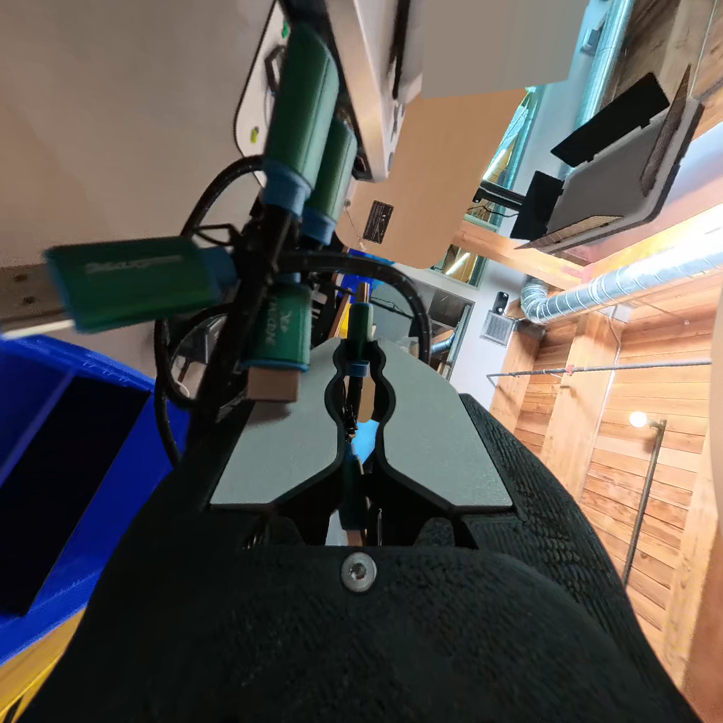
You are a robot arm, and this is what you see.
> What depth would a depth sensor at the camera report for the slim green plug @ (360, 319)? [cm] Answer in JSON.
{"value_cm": 13.2}
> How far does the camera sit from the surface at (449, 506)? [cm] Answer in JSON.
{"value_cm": 6.4}
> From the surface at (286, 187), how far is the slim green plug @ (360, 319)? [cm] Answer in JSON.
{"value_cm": 6.6}
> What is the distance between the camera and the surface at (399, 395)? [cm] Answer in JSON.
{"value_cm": 9.4}
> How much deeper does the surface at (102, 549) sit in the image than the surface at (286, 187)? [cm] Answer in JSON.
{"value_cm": 30.1}
